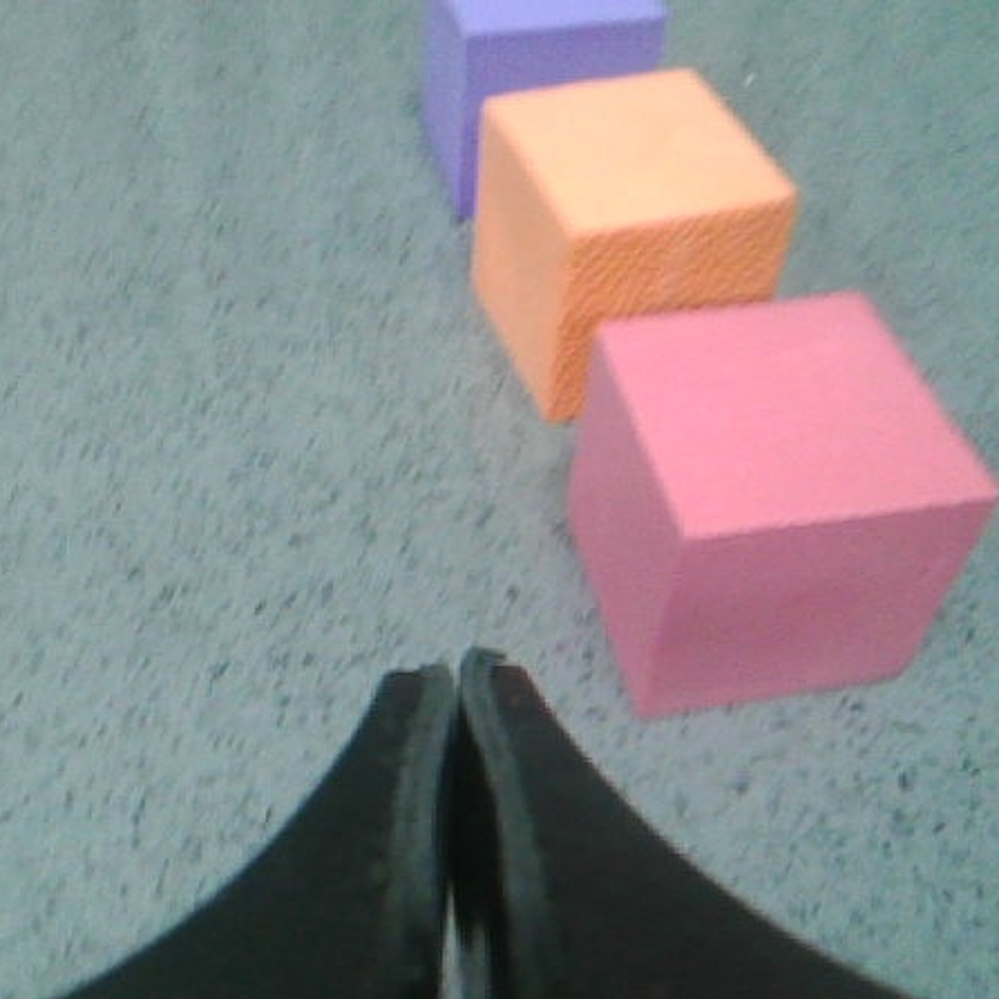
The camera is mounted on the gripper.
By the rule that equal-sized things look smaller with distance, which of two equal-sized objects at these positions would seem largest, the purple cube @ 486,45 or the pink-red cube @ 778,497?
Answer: the pink-red cube
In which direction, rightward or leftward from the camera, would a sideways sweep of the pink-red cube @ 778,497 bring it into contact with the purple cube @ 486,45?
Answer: leftward
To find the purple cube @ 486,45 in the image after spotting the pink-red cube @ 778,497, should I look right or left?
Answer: left
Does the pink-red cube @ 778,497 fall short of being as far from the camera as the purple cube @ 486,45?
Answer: yes
